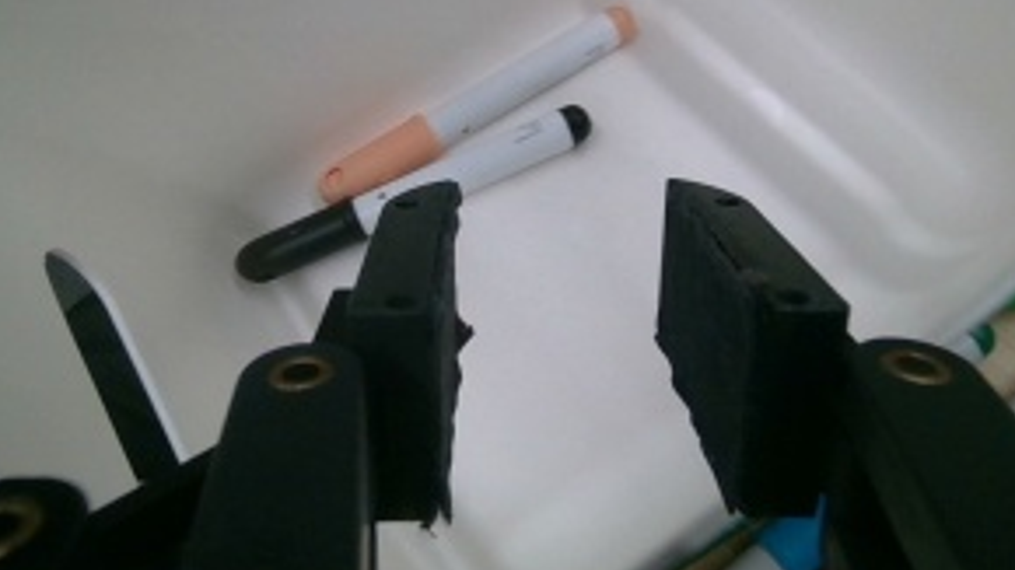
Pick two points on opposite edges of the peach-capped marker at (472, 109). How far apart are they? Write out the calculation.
Physical size ≈ 13.2 cm
Edge pixels: (322, 194), (630, 22)
Size in pixels = sqrt((630 - 322)^2 + (194 - 22)^2) = 353 px
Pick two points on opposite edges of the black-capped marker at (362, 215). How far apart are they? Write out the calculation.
Physical size ≈ 13.2 cm
Edge pixels: (239, 270), (585, 118)
Size in pixels = sqrt((585 - 239)^2 + (270 - 118)^2) = 378 px
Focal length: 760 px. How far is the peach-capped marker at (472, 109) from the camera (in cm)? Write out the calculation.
Distance from the camera = focal length * physical size / size in pixels = 760 * 13.2 / 353 = 28.4 cm
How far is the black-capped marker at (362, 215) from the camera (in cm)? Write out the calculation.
Distance from the camera = focal length * physical size / size in pixels = 760 * 13.2 / 378 = 26.5 cm
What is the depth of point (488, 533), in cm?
23.2
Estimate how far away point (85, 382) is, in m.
0.17
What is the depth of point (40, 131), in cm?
18.7
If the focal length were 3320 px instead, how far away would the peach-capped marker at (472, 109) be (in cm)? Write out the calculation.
Distance from the camera = focal length * physical size / size in pixels = 3320 * 13.2 / 353 = 124.1 cm
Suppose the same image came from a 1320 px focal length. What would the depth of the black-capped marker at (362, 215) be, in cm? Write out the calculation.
Distance from the camera = focal length * physical size / size in pixels = 1320 * 13.2 / 378 = 46.1 cm
